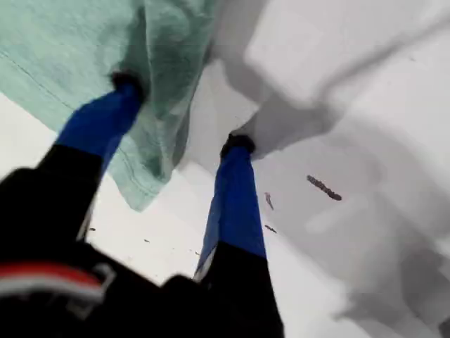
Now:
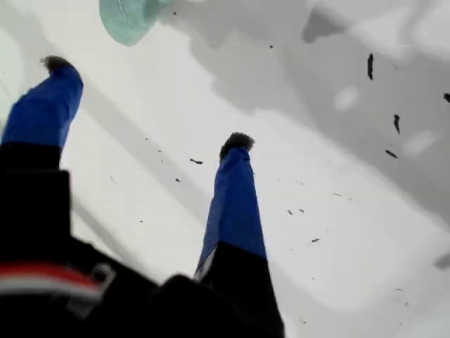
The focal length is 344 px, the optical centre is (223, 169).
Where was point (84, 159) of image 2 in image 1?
out of view
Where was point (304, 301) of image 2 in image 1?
out of view
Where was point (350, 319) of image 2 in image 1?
out of view
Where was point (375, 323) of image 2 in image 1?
out of view
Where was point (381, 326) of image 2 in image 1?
out of view
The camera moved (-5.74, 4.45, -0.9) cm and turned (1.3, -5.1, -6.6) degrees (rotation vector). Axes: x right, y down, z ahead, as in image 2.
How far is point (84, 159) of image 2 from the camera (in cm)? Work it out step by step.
In image 1: out of view, so can't triangulate
Depth by eye ≈ 30.2 cm
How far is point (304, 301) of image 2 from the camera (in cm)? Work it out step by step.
In image 1: out of view, so can't triangulate
Depth by eye ≈ 26.2 cm
